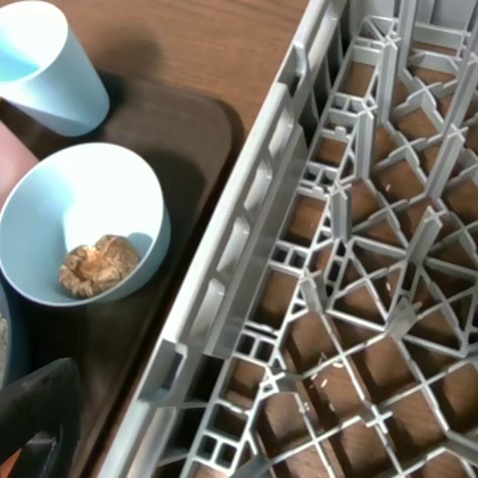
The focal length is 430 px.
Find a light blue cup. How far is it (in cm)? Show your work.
Pixel: (41, 73)
Edges: (17, 106), (69, 27)
Size in pixels = √((69 − 17)² + (106 − 27)²) = 95 px
Physical size ≈ 6.9 cm
Depth = focal length × physical size / size in pixels = 430 × 6.9 / 95 = 31.2 cm
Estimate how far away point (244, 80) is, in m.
0.384
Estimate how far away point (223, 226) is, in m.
0.229
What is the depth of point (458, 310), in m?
0.286
